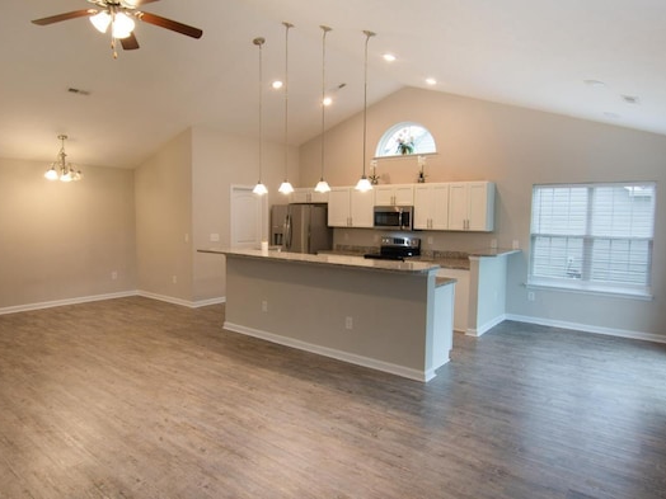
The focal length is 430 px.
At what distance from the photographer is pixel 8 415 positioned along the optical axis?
3358mm

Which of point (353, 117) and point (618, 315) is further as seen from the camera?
point (353, 117)

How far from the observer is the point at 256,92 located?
659cm

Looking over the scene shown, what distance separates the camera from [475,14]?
300 centimetres

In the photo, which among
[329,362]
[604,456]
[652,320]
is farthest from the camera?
[652,320]

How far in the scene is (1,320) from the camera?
250 inches

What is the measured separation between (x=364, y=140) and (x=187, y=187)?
3273 mm

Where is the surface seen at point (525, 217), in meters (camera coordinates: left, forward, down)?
(-2.87, 6.45, -0.47)

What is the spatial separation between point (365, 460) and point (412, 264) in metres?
2.03

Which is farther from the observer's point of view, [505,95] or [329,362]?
[505,95]

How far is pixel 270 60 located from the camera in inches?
228

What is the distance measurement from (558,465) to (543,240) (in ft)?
14.2

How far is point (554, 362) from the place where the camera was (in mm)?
4753

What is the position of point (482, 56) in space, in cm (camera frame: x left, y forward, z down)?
(-138, 400, -179)

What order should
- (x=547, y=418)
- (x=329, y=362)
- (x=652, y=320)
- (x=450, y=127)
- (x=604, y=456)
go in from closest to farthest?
1. (x=604, y=456)
2. (x=547, y=418)
3. (x=329, y=362)
4. (x=652, y=320)
5. (x=450, y=127)

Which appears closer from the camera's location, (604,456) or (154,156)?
(604,456)

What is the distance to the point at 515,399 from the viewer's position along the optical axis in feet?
12.4

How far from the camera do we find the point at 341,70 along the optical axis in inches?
253

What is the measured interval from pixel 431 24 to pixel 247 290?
3794mm

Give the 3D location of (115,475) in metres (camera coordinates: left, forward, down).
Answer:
(1.32, 2.60, 1.37)

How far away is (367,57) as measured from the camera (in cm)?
563

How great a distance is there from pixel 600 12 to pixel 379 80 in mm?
4890

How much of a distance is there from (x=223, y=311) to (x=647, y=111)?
6.15 meters
